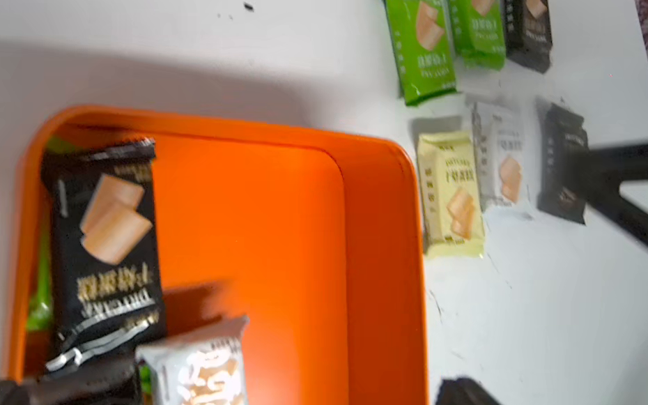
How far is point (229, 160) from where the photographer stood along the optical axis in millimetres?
249

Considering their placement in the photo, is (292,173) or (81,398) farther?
(292,173)

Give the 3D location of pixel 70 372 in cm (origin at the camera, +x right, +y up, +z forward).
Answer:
(-9.8, -6.1, 17.5)

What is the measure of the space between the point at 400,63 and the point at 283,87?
0.096m

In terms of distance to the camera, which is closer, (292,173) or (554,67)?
(292,173)

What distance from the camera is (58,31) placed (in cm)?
19.5

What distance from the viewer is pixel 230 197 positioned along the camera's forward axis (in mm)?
249

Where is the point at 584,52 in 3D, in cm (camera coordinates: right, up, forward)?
(24.5, 13.9, 49.0)

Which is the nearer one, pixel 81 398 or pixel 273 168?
pixel 81 398

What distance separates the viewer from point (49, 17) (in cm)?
19.2

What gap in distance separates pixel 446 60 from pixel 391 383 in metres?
0.202

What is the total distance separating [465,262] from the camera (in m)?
0.369

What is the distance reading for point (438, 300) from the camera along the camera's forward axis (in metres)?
0.350

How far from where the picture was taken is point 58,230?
16.7 cm

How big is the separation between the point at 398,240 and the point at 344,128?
0.078m

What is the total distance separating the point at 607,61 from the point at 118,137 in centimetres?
49.9

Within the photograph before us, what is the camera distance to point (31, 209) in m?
0.145

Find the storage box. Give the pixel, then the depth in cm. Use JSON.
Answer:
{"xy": [262, 222], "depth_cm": 26.1}
